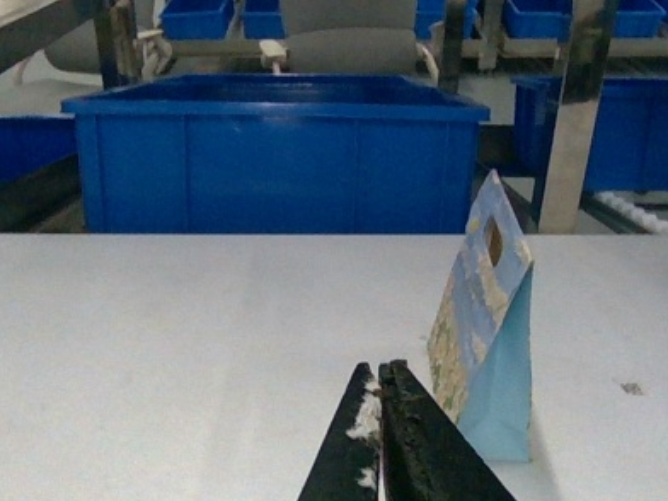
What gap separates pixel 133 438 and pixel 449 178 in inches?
18.08

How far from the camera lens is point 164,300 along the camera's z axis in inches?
24.18

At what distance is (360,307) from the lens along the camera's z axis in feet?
2.00

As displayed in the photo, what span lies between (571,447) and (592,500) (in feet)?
0.14

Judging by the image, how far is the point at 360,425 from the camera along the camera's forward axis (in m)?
0.08

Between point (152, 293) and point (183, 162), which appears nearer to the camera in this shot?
point (152, 293)

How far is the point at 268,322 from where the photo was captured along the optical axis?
0.59 m

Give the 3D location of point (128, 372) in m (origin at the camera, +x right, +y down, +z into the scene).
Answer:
(-0.158, 0.094, 0.525)

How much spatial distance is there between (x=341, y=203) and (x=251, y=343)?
26.4 centimetres

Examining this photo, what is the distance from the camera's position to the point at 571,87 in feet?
2.18

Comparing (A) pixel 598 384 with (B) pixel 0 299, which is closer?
(A) pixel 598 384

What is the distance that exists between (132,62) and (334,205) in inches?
29.72

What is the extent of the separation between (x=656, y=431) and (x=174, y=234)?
0.48 m

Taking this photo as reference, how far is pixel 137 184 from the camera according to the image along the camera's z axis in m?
0.77

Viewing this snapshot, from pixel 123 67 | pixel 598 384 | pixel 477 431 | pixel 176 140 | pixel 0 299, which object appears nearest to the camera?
pixel 477 431

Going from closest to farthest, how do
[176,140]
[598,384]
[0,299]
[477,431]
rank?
[477,431], [598,384], [0,299], [176,140]

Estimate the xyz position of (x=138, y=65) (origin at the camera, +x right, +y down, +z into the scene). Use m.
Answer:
(-0.394, -0.373, 1.361)

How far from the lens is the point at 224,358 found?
542mm

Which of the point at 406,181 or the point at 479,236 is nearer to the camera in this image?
the point at 479,236

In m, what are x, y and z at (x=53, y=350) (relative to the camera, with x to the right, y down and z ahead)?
(-0.226, 0.080, 0.547)

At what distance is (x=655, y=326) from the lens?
1.936 ft

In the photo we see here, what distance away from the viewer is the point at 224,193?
0.77 metres

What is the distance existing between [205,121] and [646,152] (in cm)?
75.1
